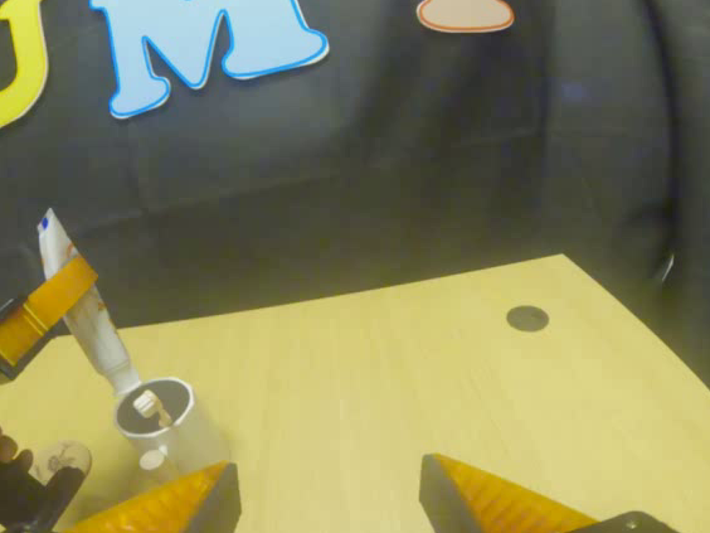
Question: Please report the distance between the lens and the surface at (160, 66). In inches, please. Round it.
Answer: 19

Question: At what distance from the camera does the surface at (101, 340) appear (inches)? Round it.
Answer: 10

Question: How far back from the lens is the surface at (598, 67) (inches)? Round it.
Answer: 19

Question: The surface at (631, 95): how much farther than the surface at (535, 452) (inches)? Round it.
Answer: 8

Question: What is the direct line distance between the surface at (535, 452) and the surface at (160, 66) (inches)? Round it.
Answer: 28

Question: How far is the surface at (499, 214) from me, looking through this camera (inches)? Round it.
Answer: 24

